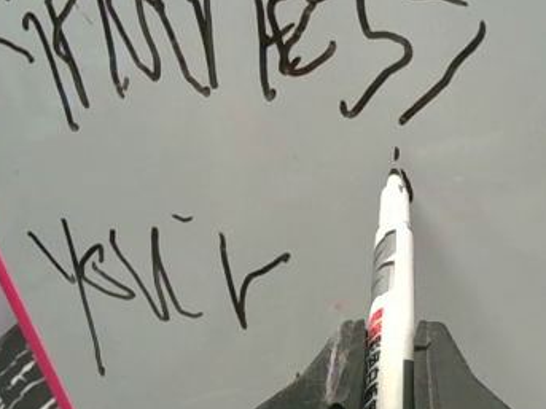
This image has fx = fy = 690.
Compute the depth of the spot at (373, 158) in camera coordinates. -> 21.0 centimetres
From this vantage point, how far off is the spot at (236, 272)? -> 24.9 centimetres
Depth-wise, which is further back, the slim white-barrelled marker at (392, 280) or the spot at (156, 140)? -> the spot at (156, 140)
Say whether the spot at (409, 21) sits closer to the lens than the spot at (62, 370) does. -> yes
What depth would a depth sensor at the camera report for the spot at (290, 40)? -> 20.8 centimetres
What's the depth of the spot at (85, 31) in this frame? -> 23.8 centimetres
